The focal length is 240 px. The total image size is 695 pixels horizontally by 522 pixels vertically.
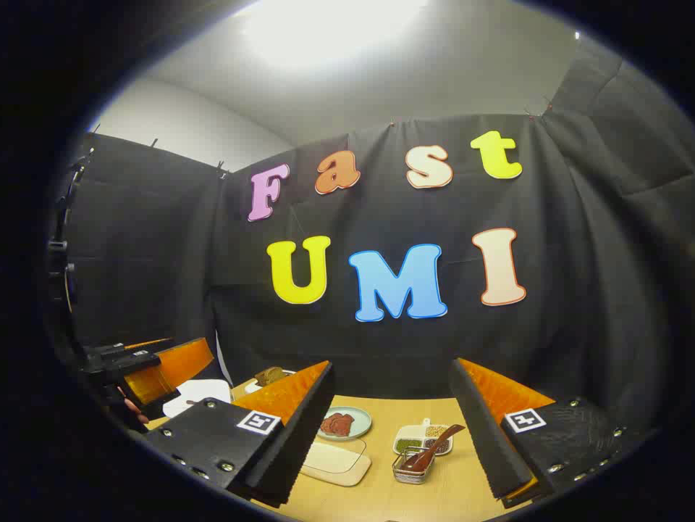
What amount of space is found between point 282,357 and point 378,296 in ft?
1.851

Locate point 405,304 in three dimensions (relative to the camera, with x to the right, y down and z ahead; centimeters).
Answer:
(21.5, 19.0, 85.2)

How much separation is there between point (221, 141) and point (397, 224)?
7.593 feet

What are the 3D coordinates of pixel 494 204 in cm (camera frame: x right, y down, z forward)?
(58.5, -26.8, 78.9)

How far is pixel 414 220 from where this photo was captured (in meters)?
0.894

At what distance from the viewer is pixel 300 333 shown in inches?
38.19

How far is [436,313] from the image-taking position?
0.799m

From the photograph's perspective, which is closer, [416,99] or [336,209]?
[336,209]

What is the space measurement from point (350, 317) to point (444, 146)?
3.224ft

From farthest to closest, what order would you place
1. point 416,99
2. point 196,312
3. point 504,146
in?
point 416,99
point 196,312
point 504,146

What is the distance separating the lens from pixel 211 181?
1.239 m

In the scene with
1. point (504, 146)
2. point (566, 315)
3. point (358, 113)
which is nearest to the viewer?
point (566, 315)

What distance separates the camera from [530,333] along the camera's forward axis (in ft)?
2.050

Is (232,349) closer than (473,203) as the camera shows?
No

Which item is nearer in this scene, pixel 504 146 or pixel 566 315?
pixel 566 315

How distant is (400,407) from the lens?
65.6 centimetres

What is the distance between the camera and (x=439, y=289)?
0.811 meters

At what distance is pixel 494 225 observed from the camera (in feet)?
2.539

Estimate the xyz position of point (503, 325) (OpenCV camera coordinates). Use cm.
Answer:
(55.8, 27.3, 68.2)

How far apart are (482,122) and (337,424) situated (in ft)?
5.384

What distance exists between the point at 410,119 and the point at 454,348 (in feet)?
4.201

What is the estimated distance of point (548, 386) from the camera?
517 mm

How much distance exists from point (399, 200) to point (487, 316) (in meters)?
0.633
